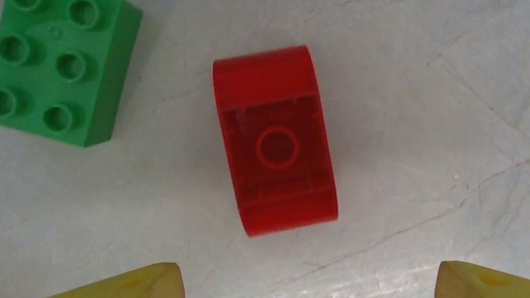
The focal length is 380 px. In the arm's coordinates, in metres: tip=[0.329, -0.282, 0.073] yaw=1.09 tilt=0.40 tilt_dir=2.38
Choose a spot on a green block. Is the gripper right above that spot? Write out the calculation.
Green block: pixel (68, 34)
Spot straight below the gripper: (295, 237)
Gap right in the picture ≈ -0.068 m
Gap up in the picture ≈ 0.065 m
Picture right, in the arm's axes = (cos(yaw), sin(yaw)) = (cos(1.09), sin(1.09)) = (0.462, 0.887)
Picture up, in the arm's axes = (-sin(yaw), cos(yaw)) = (-0.887, 0.462)
Move = gap right × picture right + gap up × picture up = -0.068 × (0.462, 0.887) + 0.065 × (-0.887, 0.462) = (-0.089, -0.030) m
Goal = tip + move = (0.329, -0.282) + (-0.089, -0.030) = (0.240, -0.312) m
Length of the move = √((-0.089)² + (-0.030)²) = 0.094 m
Lined up (within 0.02 m)? 0.094 ≥ 0.02, so no
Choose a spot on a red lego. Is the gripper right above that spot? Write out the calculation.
Red lego: pixel (266, 93)
Spot straight below the gripper: (295, 237)
Gap right in the picture ≈ -0.009 m
Gap up in the picture ≈ 0.047 m
Picture right, in the arm's axes = (cos(yaw), sin(yaw)) = (cos(1.09), sin(1.09)) = (0.462, 0.887)
Picture up, in the arm's axes = (-sin(yaw), cos(yaw)) = (-0.887, 0.462)
Move = gap right × picture right + gap up × picture up = -0.009 × (0.462, 0.887) + 0.047 × (-0.887, 0.462) = (-0.046, 0.014) m
Goal = tip + move = (0.329, -0.282) + (-0.046, 0.014) = (0.283, -0.268) m
Length of the move = √((-0.046)² + 0.014²) = 0.048 m
Lined up (within 0.02 m)? 0.048 ≥ 0.02, so no
